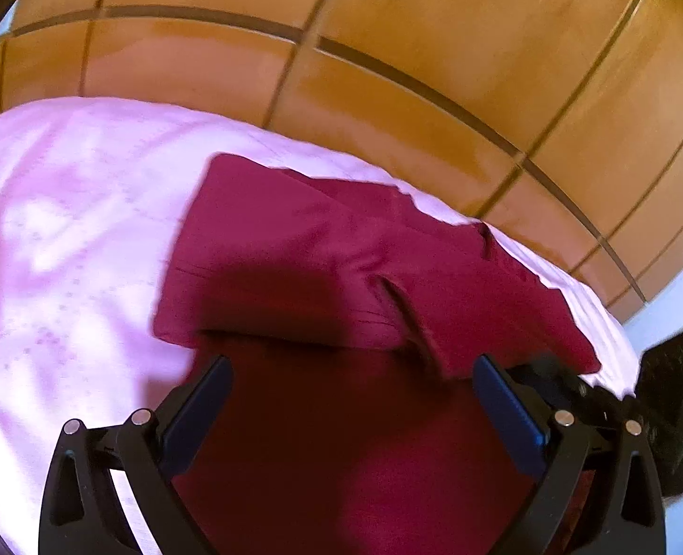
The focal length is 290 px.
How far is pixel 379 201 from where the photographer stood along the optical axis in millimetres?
283

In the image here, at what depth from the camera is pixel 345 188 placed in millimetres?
271

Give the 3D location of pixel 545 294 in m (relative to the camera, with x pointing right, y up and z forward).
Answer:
(0.273, -0.024, 0.321)

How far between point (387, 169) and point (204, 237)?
14.10 inches

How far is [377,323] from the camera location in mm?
189

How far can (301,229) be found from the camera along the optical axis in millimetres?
210

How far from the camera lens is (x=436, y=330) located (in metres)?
0.20

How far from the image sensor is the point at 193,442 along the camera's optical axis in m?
0.07

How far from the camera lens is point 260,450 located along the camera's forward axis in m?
0.12

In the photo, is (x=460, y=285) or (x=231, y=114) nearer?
(x=460, y=285)

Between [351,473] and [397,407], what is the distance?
0.05 meters

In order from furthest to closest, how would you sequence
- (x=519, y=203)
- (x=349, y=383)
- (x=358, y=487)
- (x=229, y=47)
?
(x=519, y=203), (x=229, y=47), (x=349, y=383), (x=358, y=487)

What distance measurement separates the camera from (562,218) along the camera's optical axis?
49.5 centimetres

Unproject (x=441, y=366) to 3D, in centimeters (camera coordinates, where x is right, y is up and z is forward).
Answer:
(6.7, -6.0, 18.2)

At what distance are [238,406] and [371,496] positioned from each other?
3.32 inches

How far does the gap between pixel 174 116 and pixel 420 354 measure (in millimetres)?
364

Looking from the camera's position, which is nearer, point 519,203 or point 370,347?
point 370,347

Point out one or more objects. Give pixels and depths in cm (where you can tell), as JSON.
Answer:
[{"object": "maroon garment", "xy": [333, 262], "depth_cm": 20.9}, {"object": "wooden wardrobe", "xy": [446, 55], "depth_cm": 30.1}, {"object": "pink bedsheet", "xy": [69, 225]}]
